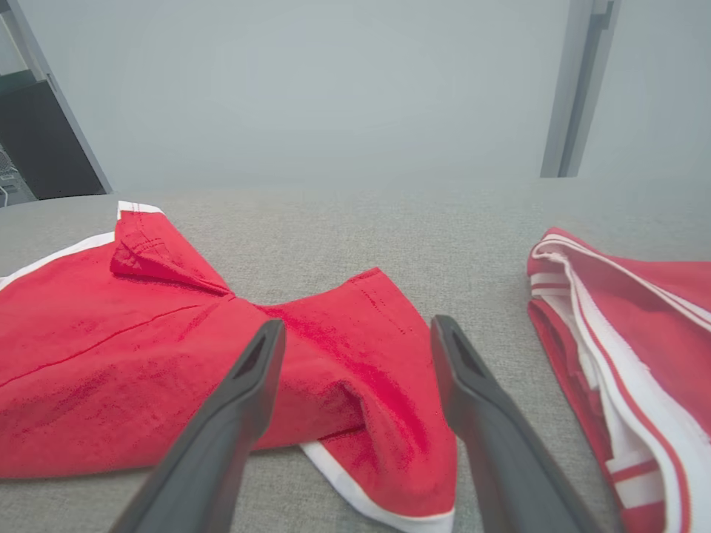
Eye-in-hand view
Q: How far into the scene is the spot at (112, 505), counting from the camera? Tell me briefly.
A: About 0.150 m.
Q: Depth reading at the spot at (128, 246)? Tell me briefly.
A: Close to 0.274 m.
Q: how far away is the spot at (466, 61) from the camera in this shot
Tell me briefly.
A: Roughly 0.611 m from the viewpoint.
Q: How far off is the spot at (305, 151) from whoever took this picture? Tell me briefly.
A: The depth is 0.748 m.
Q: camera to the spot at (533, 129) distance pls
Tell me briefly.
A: Looks like 0.650 m.
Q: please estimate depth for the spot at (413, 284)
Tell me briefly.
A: The depth is 0.245 m.
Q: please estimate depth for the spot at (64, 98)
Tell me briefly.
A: The camera is 0.782 m from the spot at (64, 98).
